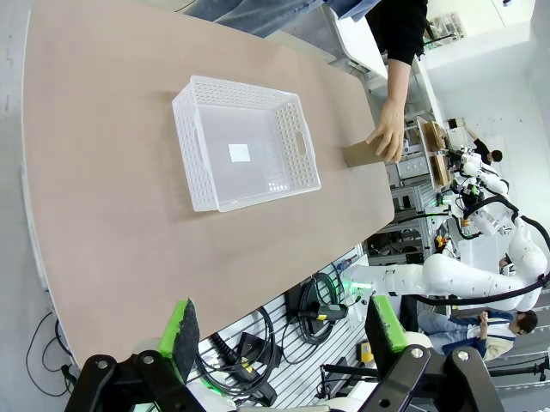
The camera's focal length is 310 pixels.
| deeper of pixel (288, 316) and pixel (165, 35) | pixel (288, 316) |
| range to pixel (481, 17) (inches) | 142.9 |
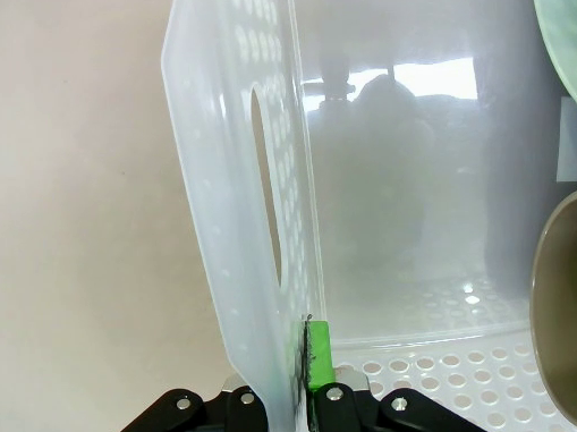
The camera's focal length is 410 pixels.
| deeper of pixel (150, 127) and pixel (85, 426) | pixel (85, 426) |
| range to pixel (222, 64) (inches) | 2.9 |
